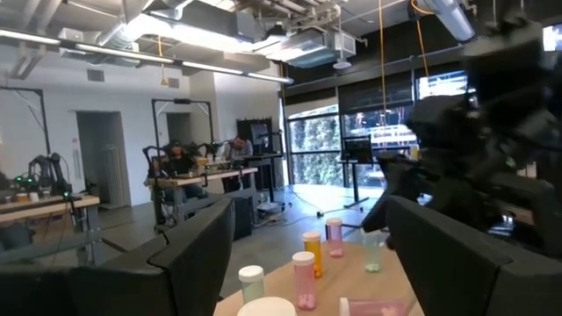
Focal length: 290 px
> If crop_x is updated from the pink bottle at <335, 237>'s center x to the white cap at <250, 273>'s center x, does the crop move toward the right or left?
left
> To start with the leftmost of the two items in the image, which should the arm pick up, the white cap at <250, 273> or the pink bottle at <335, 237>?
the white cap
